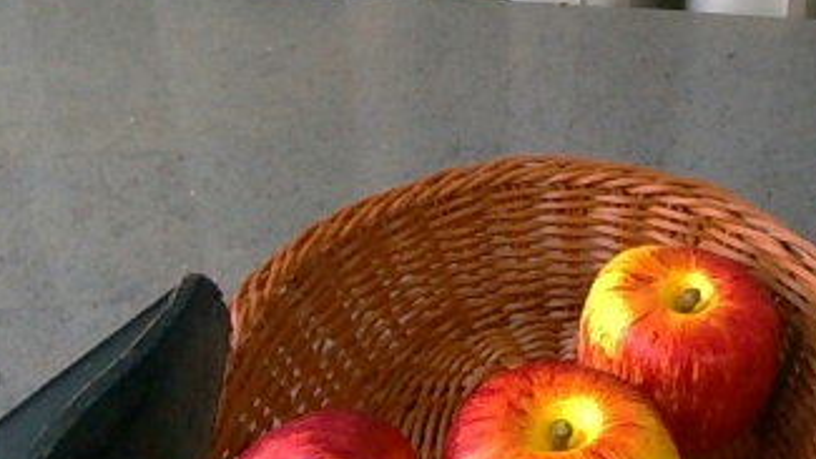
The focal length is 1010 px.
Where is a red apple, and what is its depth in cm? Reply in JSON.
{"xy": [679, 319], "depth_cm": 33.7}
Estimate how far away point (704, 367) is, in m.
0.327
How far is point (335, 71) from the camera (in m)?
0.634
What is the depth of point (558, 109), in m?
0.593
